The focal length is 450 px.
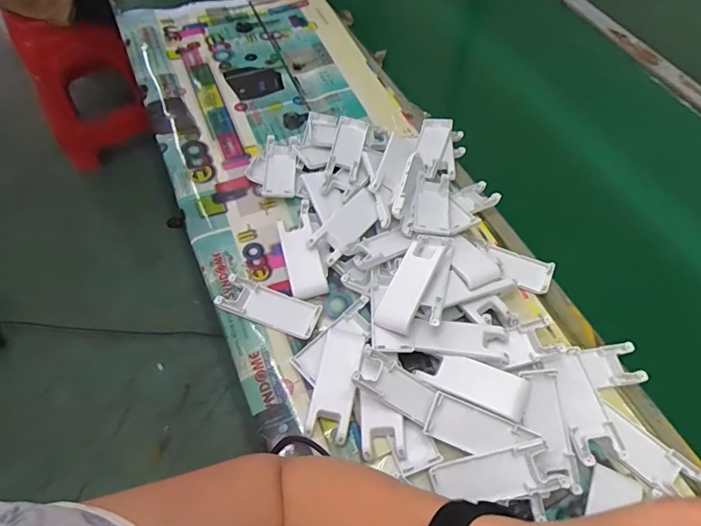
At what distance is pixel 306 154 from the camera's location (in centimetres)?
55.9

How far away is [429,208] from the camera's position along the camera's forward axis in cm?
52.1

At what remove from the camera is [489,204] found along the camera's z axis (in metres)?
0.541

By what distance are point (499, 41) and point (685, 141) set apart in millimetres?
425

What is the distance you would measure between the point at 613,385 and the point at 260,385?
13.52 inches

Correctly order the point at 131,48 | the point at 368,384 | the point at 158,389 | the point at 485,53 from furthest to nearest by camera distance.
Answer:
the point at 158,389, the point at 485,53, the point at 131,48, the point at 368,384

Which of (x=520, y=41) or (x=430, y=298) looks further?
(x=520, y=41)

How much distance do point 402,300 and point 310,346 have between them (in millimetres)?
104

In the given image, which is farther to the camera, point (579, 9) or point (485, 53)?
point (485, 53)

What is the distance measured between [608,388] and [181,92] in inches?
26.15

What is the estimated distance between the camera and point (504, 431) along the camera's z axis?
1.307 ft

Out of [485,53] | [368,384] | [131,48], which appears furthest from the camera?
[485,53]

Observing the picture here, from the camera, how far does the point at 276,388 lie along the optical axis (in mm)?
430

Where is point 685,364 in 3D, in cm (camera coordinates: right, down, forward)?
(49.2, 14.9, 65.9)

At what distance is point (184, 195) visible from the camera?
1.795 feet

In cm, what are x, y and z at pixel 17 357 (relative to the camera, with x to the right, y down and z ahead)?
(-88.1, 25.0, 118.7)

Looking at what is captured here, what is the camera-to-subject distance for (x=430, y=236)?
485mm

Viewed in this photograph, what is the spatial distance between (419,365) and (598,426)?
16.7 centimetres

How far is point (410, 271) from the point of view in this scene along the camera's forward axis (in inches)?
17.76

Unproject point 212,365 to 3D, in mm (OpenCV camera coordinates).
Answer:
(-362, 267, 1174)

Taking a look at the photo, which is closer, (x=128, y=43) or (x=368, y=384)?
(x=368, y=384)

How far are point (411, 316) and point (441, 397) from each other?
79mm

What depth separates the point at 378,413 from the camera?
16.01 inches
